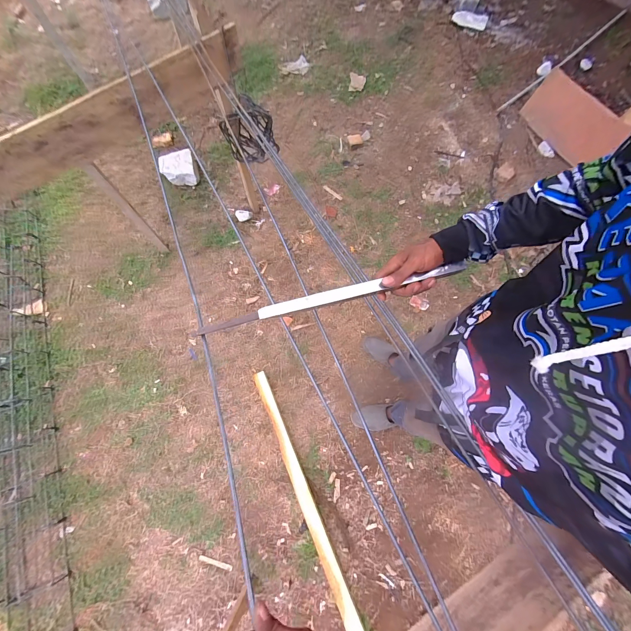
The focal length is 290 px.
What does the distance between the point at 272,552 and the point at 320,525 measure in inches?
8.50

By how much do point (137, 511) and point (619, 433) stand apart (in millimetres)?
1531

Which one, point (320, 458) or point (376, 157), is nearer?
point (320, 458)

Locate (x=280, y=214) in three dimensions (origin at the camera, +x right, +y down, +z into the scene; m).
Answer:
(-0.203, -0.586, 1.697)

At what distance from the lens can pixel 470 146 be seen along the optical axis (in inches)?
69.64

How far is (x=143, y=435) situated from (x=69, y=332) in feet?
2.187

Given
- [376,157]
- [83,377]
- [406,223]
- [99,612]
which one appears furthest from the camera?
[376,157]

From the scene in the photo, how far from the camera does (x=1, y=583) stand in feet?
3.446

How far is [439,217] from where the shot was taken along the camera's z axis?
1.626 meters

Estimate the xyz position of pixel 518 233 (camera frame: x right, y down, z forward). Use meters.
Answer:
(0.295, -0.118, 0.421)

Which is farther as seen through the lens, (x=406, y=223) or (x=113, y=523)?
(x=406, y=223)

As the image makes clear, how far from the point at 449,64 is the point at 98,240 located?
2547mm

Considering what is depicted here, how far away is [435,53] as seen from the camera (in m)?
2.098

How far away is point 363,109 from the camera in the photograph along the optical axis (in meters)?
1.969

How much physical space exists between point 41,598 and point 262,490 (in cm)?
89.5

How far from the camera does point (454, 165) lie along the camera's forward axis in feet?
5.769

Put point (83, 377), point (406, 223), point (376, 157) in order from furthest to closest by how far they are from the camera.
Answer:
point (376, 157) → point (406, 223) → point (83, 377)

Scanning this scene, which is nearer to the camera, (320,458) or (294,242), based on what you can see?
(320,458)

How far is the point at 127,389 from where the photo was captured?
1.344 meters

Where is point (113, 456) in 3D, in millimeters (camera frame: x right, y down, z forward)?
(-888, 622, 1236)

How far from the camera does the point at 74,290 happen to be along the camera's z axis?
4.962 ft

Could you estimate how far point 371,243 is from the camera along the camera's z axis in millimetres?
1615

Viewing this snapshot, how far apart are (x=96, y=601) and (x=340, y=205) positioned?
2081 mm
